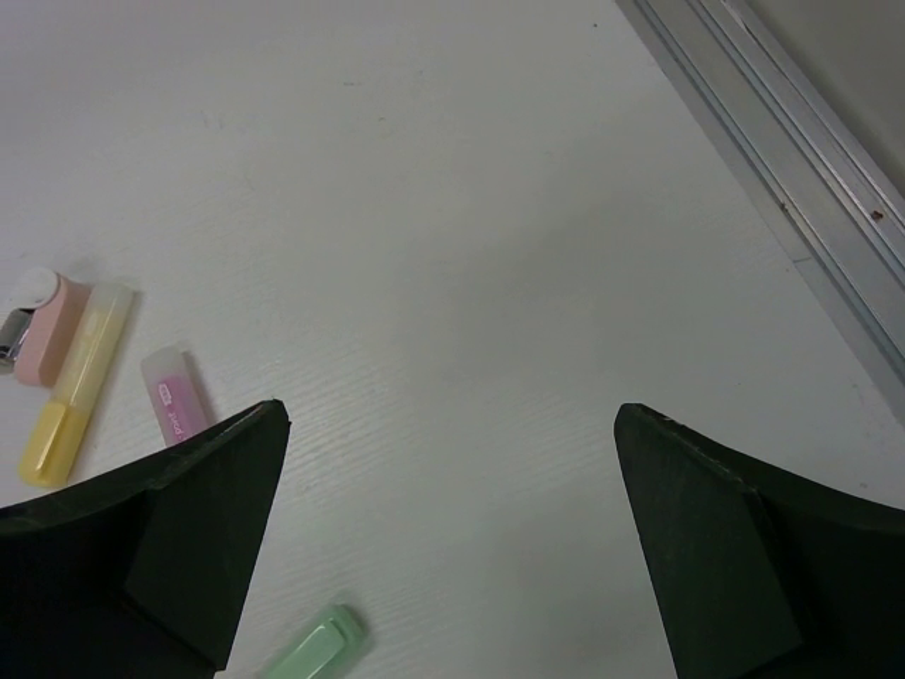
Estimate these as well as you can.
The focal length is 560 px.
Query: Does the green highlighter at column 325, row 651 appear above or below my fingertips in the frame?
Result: Below.
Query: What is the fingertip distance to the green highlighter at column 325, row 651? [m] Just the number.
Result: 0.162
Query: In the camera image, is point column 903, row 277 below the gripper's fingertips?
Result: No.
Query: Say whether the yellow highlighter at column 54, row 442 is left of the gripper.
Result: Yes.
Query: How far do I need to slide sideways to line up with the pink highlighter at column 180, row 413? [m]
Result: left: 0.140
